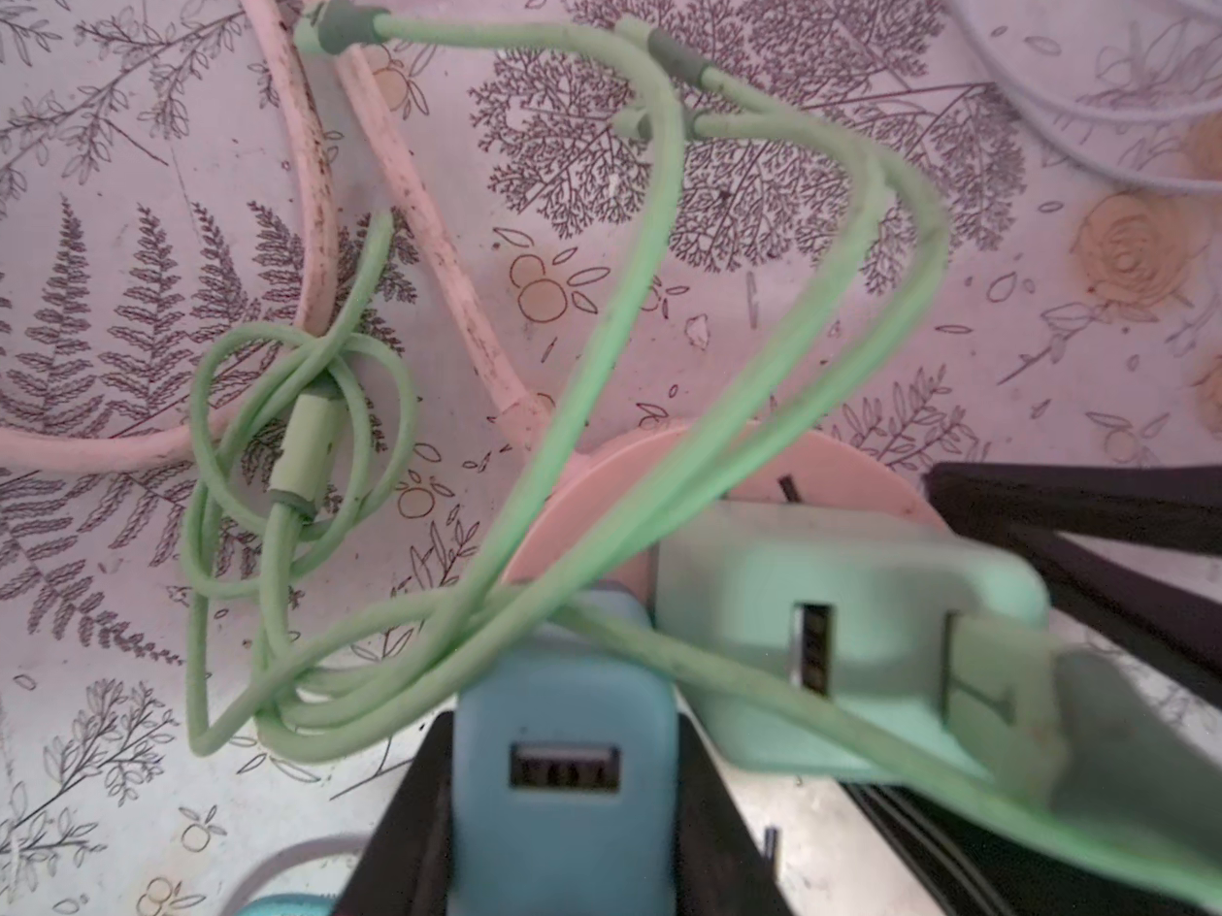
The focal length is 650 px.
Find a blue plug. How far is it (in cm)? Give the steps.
Position in the image: (562, 804)
Endpoints: (452, 775), (676, 780)
Size in pixels = sqrt((676 - 452)**2 + (780 - 775)**2) = 224 px
True size ~ 2.6 cm
Depth = focal length * true size / size in pixels = 650 * 2.6 / 224 = 7.5 cm
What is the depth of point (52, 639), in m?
0.145
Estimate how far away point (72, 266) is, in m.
0.150
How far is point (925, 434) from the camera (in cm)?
15.1
